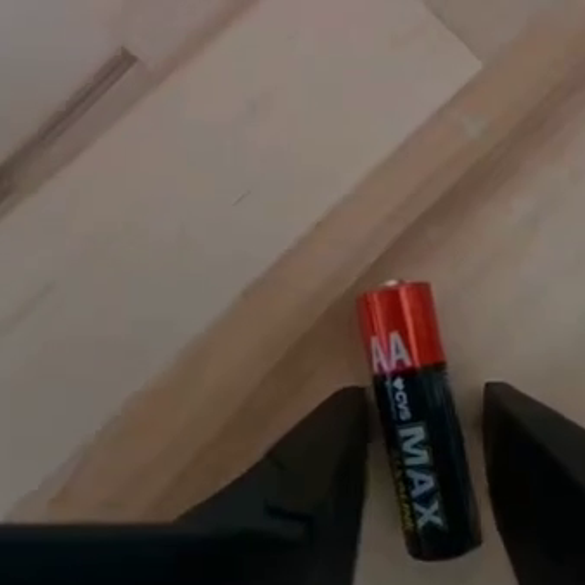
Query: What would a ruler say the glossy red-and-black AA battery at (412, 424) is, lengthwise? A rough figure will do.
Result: Maybe 0.05 metres.
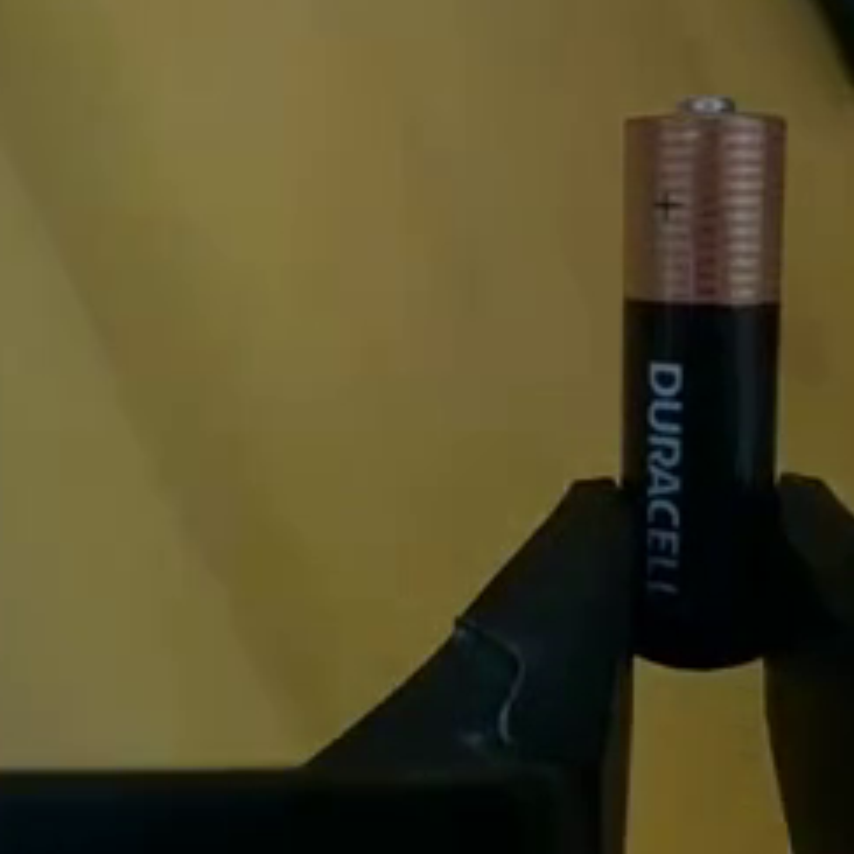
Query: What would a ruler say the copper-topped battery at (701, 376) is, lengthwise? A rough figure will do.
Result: Maybe 0.05 metres.
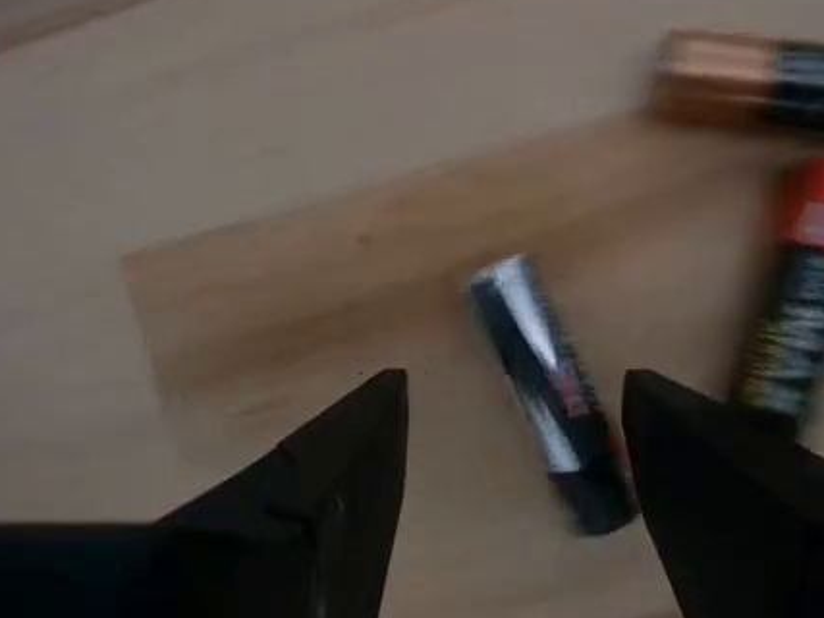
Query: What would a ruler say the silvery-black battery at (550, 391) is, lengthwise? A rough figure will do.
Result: Maybe 0.05 metres.
